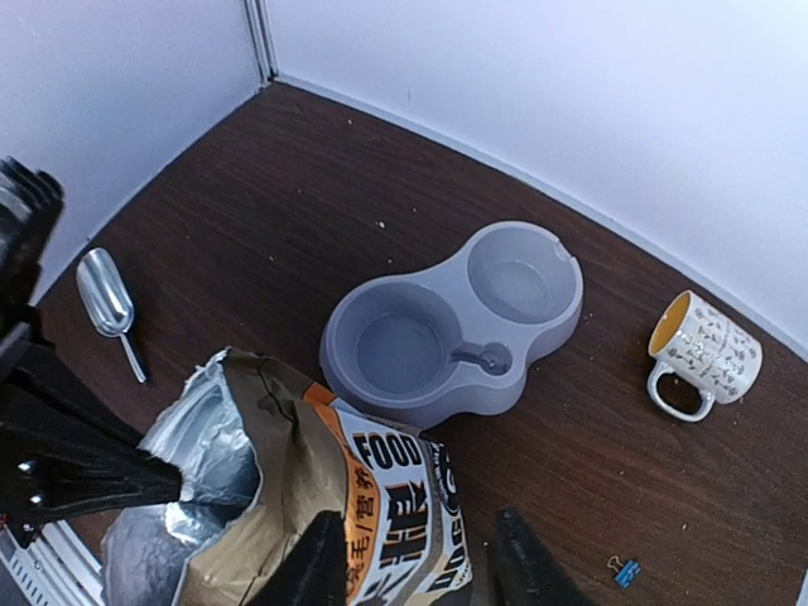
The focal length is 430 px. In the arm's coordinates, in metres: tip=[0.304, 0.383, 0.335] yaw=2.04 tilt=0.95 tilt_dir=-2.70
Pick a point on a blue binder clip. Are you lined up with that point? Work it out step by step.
Blue binder clip: pixel (626, 571)
Spot straight below the gripper: (406, 529)
Offset right in the image ≈ 0.224 m
Offset up in the image ≈ -0.067 m
Image right, in the arm's axes = (cos(yaw), sin(yaw)) = (cos(2.04), sin(2.04)) = (-0.452, 0.892)
Image up, in the arm's axes = (-sin(yaw), cos(yaw)) = (-0.892, -0.452)
Move = offset right × image right + offset up × image up = 0.224 × (-0.452, 0.892) + (-0.067) × (-0.892, -0.452) = (-0.041, 0.230) m
New position = tip + move = (0.304, 0.383) + (-0.041, 0.230) = (0.263, 0.613) m
Length of the move = √((-0.041)² + 0.230²) = 0.234 m
Lined up (within 0.02 m)? 0.234 ≥ 0.02, so no
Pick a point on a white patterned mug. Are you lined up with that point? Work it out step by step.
White patterned mug: pixel (697, 344)
Spot straight below the gripper: (406, 529)
Offset right in the image ≈ 0.306 m
Offset up in the image ≈ 0.152 m
Image right, in the arm's axes = (cos(yaw), sin(yaw)) = (cos(2.04), sin(2.04)) = (-0.452, 0.892)
Image up, in the arm's axes = (-sin(yaw), cos(yaw)) = (-0.892, -0.452)
Move = offset right × image right + offset up × image up = 0.306 × (-0.452, 0.892) + 0.152 × (-0.892, -0.452) = (-0.274, 0.204) m
New position = tip + move = (0.304, 0.383) + (-0.274, 0.204) = (0.030, 0.587) m
Length of the move = √((-0.274)² + 0.204²) = 0.342 m
Lined up (within 0.02 m)? 0.342 ≥ 0.02, so no
